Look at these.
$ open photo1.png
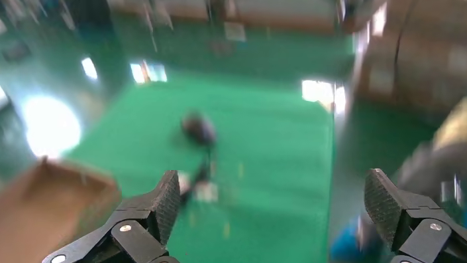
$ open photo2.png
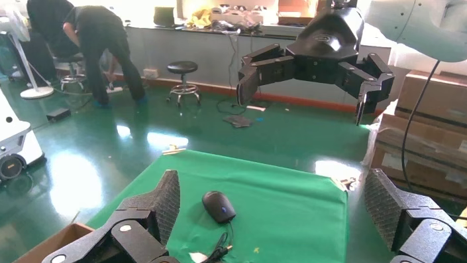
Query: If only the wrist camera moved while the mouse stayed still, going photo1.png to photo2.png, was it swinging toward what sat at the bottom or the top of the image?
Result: the top
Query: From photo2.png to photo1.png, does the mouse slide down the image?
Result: no
